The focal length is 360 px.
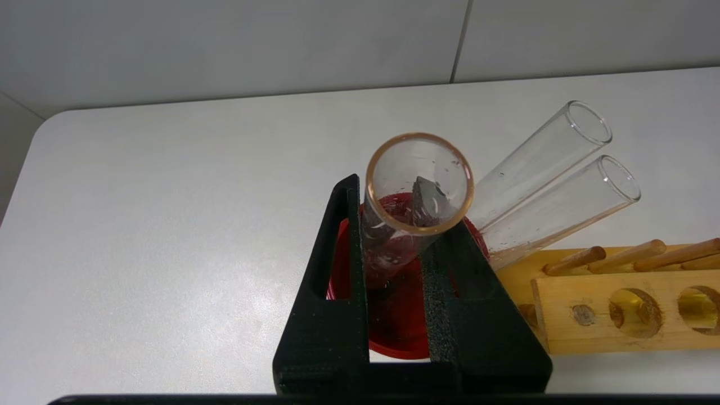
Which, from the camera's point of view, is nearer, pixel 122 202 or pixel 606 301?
pixel 606 301

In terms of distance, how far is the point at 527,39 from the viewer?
0.915 feet

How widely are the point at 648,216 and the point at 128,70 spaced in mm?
428

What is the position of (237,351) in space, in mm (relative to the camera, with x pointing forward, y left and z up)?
(257, 85, -108)

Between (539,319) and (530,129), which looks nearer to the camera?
(539,319)

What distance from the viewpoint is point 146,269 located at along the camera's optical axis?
0.935 ft

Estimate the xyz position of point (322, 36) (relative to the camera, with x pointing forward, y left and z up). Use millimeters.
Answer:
(275, 26, 124)

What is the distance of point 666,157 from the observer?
0.282 m

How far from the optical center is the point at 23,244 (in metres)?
0.302

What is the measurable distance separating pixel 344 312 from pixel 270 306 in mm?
204

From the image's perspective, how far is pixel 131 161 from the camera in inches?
12.72

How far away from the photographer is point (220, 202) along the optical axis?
11.85 inches

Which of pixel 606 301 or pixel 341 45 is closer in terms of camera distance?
pixel 606 301

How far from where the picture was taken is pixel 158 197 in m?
0.307

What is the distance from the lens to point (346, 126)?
31.7 centimetres

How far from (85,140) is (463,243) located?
1.234ft

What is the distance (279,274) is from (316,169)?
0.298 feet
